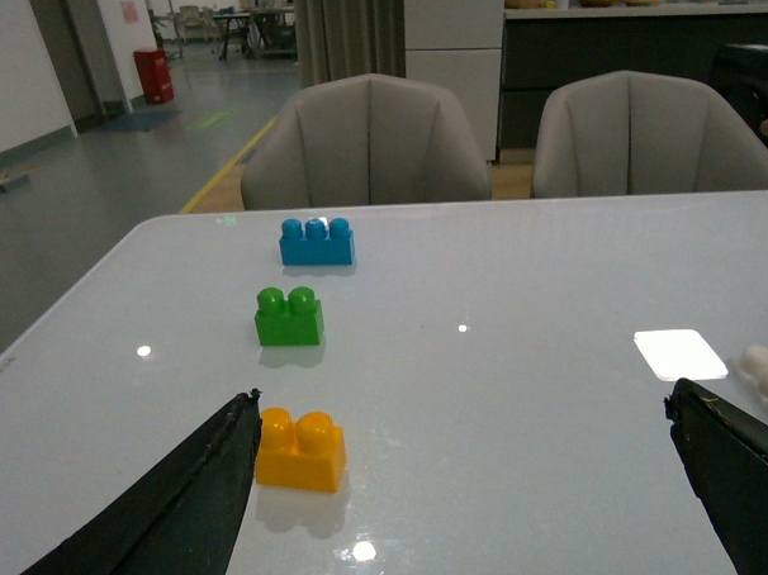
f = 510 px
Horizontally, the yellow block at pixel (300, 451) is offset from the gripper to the left.
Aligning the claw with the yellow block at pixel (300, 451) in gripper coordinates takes 3 in to the left and 9 in down.
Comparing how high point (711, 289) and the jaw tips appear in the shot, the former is higher.
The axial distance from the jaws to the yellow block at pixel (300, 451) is 7 in.
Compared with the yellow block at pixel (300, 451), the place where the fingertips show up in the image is higher.
